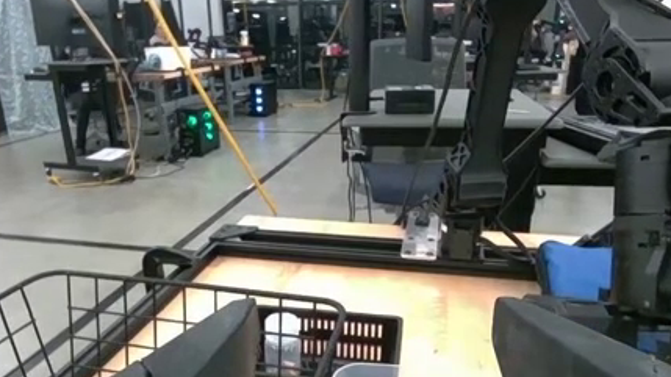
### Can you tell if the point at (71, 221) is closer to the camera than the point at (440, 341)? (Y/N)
N.

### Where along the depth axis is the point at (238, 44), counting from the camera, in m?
5.64 metres.

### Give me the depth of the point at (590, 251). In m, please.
0.62 metres.

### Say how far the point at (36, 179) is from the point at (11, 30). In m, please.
1.83 metres.

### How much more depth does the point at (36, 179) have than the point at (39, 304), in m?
1.96 metres.

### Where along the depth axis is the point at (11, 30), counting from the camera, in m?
4.97 metres.

